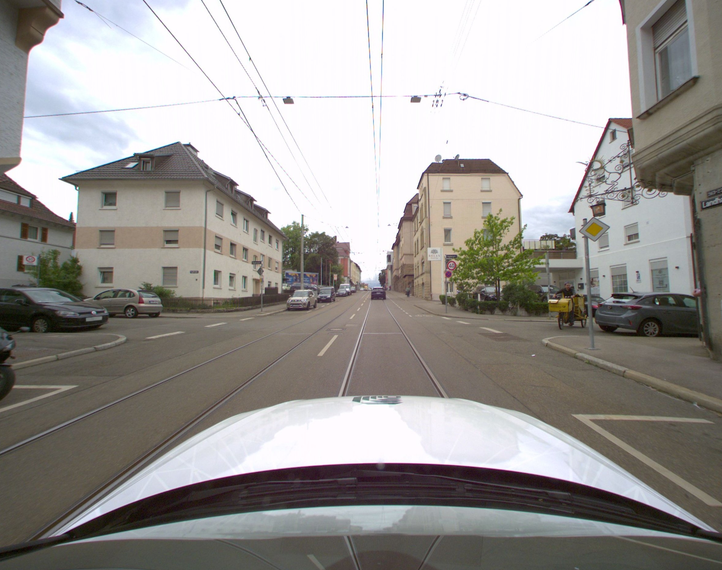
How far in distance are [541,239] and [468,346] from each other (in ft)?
108

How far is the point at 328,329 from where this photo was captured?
1118 cm

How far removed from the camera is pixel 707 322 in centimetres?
514

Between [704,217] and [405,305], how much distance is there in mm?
22511

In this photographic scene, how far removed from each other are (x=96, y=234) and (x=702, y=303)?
104 ft

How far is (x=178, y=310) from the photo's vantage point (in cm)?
1892

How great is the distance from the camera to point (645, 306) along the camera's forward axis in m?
8.69

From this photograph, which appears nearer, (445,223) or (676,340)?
(676,340)

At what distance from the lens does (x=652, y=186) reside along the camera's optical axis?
674 cm

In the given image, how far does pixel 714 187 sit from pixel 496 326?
24.3 feet

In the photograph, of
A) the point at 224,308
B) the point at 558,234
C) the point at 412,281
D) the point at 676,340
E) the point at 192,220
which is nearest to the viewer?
the point at 676,340

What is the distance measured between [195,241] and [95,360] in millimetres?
17931

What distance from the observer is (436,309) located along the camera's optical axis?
20.6 metres

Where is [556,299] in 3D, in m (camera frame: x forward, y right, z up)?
(10.54, 7.18, -0.54)

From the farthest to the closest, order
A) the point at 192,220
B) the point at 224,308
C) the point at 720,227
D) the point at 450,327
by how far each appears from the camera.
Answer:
the point at 192,220 > the point at 224,308 > the point at 450,327 > the point at 720,227

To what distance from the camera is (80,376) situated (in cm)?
541

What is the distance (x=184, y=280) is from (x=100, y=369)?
60.7 ft

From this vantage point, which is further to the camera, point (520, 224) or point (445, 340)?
point (520, 224)

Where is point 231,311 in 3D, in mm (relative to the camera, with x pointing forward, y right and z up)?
(19602, -8364, -1690)

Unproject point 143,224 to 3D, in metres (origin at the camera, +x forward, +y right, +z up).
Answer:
(22.81, -16.20, 4.45)

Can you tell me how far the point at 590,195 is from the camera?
730 centimetres

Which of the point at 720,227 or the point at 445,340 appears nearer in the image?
the point at 720,227

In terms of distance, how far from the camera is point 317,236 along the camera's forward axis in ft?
238
